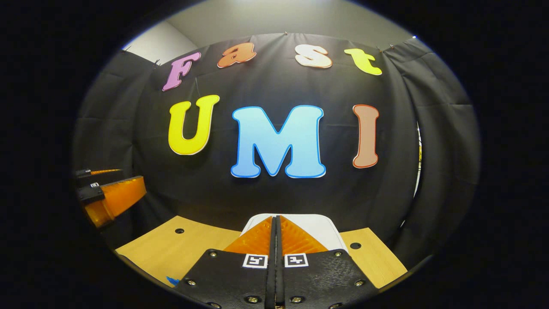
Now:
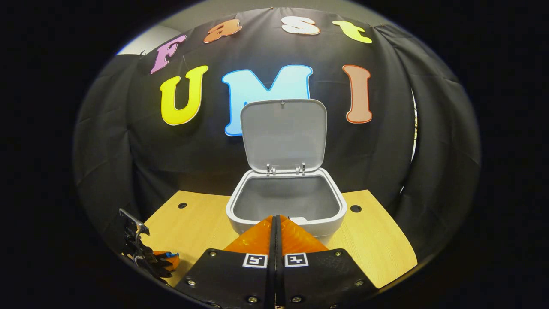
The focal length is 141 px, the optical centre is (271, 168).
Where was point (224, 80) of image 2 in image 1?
[234, 115]
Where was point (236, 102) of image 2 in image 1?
[245, 143]
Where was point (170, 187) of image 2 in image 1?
[168, 211]
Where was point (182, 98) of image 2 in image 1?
[191, 127]
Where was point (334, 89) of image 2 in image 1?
[343, 133]
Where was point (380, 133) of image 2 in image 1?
[384, 174]
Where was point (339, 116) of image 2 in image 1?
[346, 161]
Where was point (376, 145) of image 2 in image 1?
[380, 187]
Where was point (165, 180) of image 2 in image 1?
[164, 203]
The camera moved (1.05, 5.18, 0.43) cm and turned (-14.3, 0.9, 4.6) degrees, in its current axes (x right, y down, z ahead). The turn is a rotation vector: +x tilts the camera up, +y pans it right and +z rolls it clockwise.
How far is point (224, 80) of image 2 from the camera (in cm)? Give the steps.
In image 1: (234, 115)
Lens distortion: too large to triangulate
Depth by eye ~ 41.3 cm
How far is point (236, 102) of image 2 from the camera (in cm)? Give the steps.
In image 1: (245, 143)
Lens distortion: too large to triangulate
Depth by eye ~ 45.2 cm
